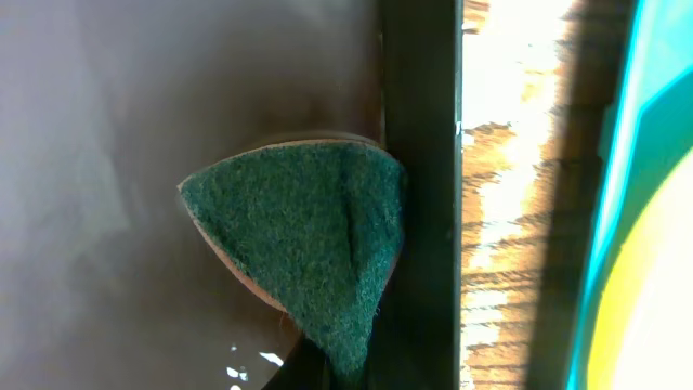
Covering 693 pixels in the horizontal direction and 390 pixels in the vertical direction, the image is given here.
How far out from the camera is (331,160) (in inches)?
3.17

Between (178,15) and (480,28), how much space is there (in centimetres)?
7.3

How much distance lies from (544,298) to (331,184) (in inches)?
2.78

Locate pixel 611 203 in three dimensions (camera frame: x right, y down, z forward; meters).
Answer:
(0.068, 0.002, 0.089)

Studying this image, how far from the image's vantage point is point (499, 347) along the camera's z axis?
0.102m

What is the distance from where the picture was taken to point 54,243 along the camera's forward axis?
0.097 m

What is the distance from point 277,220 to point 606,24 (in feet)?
0.305

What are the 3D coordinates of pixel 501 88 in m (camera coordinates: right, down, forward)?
(0.039, -0.027, 0.088)

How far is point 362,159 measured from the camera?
0.081 m

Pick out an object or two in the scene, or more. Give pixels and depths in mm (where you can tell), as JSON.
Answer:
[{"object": "black tray", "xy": [417, 163]}, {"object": "folded green sponge", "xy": [298, 244], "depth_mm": 80}]

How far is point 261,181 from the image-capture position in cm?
8.2

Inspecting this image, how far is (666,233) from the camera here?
9.1 centimetres

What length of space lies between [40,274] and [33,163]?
1.24 inches

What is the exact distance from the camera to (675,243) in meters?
0.092

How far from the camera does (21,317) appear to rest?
101 millimetres
